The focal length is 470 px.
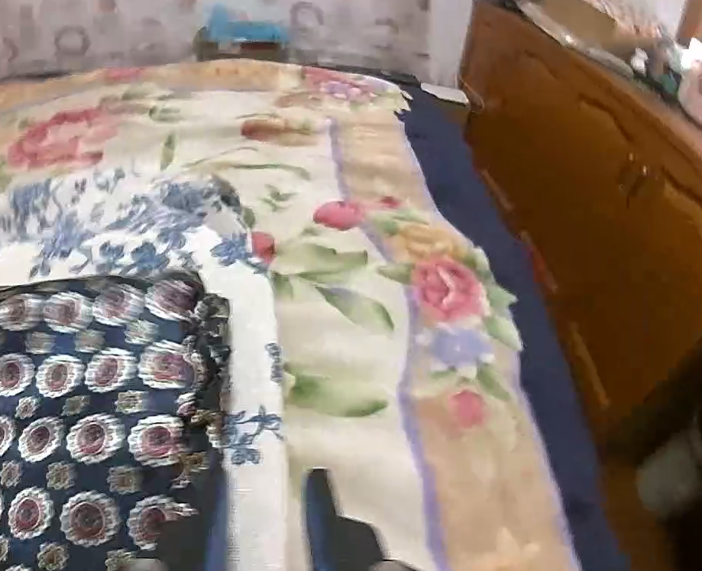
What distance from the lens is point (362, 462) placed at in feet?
1.43

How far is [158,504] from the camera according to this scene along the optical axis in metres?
0.12

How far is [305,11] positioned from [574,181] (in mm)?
1159

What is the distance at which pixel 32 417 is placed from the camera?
4.94 inches

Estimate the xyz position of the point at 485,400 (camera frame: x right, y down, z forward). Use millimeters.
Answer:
(161, 128, 526)

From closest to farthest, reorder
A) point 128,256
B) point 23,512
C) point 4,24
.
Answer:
point 23,512
point 128,256
point 4,24

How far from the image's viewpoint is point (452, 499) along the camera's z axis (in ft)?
1.40

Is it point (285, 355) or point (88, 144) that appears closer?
point (285, 355)

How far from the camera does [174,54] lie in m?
1.64

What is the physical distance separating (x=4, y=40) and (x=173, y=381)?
6.851 ft

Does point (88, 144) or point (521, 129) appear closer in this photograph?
point (88, 144)

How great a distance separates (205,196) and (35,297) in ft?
1.31

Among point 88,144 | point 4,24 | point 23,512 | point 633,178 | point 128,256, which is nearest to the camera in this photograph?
point 23,512

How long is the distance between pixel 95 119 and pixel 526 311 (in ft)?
3.02

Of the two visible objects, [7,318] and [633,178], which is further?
[633,178]

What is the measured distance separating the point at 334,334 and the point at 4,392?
43.3 centimetres

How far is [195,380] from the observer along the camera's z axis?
0.476 ft

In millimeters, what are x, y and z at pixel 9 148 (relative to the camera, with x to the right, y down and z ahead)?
(-700, -328, 782)

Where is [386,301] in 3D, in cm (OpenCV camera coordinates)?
(4.5, 2.0, 60.7)

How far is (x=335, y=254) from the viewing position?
65.4 centimetres

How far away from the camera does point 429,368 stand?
54.1 centimetres

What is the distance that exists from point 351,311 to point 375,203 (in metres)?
0.25

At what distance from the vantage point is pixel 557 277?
1.31 metres
